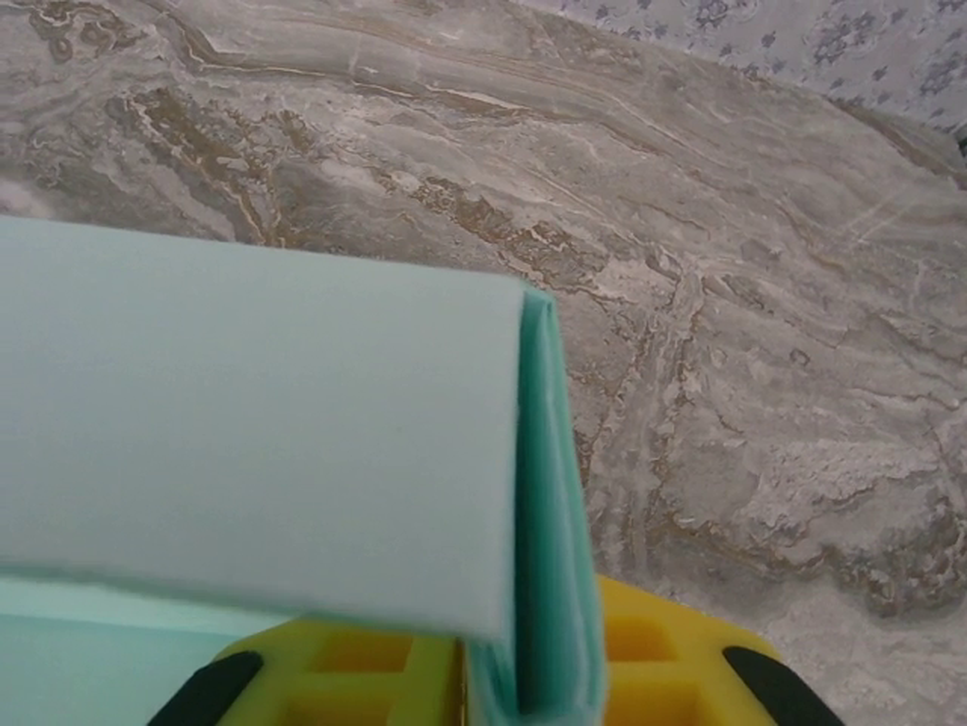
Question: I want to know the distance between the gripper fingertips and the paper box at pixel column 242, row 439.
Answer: I estimate 51 millimetres.

